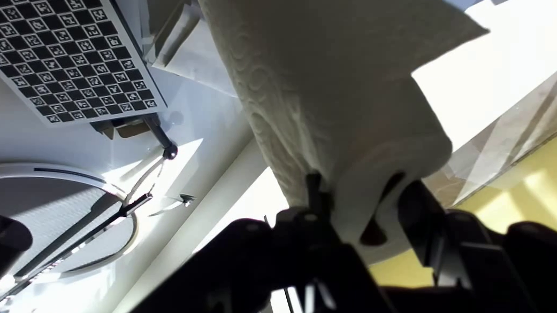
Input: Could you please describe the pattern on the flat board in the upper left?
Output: It has a black-and-white grid of small square markers.
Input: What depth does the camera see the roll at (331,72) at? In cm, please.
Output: 16.4
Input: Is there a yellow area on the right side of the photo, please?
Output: Yes, there is.
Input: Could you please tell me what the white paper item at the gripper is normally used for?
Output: It looks like paper towel, which is normally used for wiping and drying things.
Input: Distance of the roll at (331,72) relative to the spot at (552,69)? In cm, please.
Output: 289.7
